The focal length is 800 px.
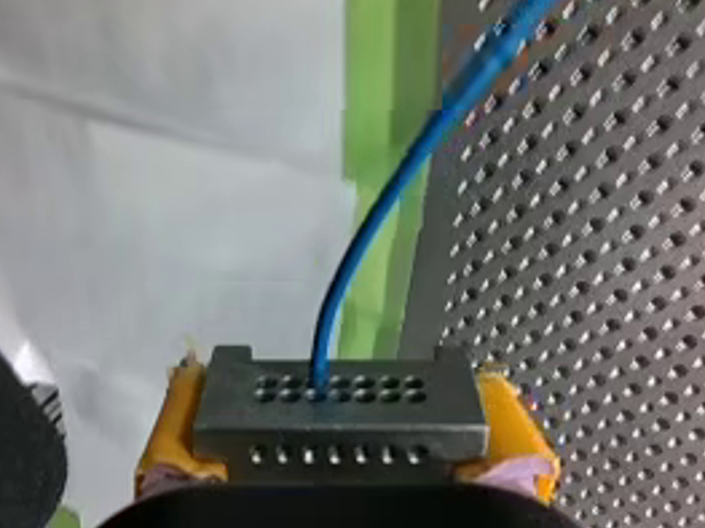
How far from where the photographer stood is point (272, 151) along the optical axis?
0.48 meters

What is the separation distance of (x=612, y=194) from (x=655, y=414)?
142mm

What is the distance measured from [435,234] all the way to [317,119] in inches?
3.74

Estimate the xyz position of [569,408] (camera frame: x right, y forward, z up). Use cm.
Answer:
(13.3, 49.7, -8.9)

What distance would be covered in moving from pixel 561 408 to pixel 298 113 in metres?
0.24

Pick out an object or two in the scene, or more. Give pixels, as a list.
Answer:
- grey connector (341, 408)

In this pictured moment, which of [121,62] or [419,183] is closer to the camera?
[419,183]

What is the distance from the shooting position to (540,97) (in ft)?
1.35

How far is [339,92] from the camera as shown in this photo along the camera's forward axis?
0.45m

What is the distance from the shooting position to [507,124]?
42.7cm

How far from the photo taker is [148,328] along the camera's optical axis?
0.61m

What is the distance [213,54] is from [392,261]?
6.31 inches

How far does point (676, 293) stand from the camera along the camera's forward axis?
439 mm

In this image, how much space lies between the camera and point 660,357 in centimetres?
45.9

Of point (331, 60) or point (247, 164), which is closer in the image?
point (331, 60)

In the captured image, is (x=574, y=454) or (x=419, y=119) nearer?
(x=419, y=119)

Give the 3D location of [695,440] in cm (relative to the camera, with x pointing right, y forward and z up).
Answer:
(20.0, 47.7, -10.3)

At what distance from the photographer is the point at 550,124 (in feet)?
1.38
